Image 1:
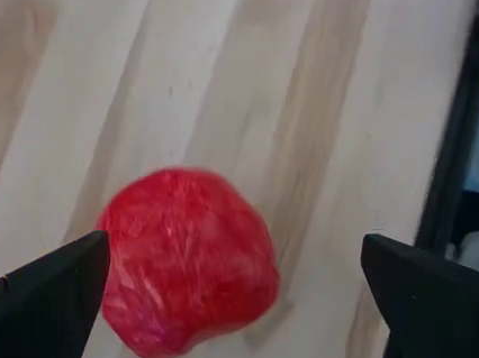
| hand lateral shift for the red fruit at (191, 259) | left by 0.6 in |
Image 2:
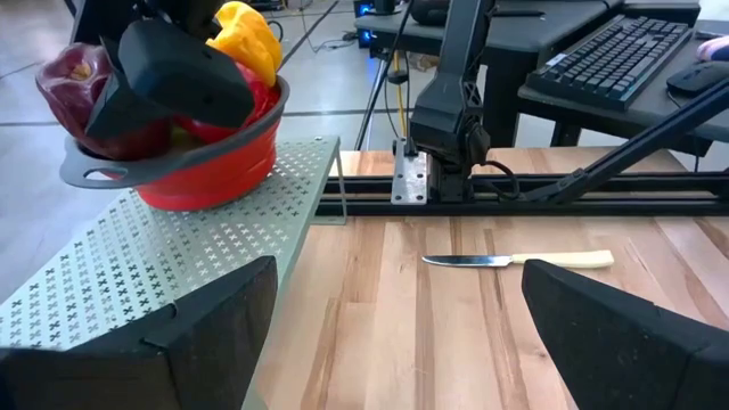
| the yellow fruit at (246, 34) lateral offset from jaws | left by 4.7 in |
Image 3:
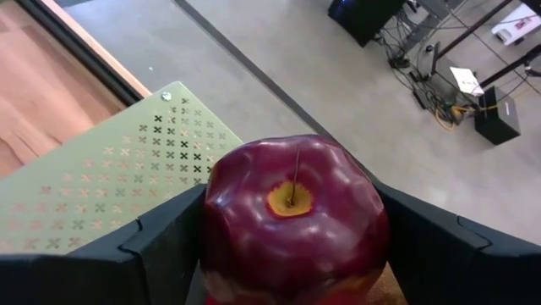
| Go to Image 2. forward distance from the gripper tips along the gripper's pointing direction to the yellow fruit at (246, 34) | 10.3 in |
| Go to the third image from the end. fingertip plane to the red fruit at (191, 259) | 0.7 in |
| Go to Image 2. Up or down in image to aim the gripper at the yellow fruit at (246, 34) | up |
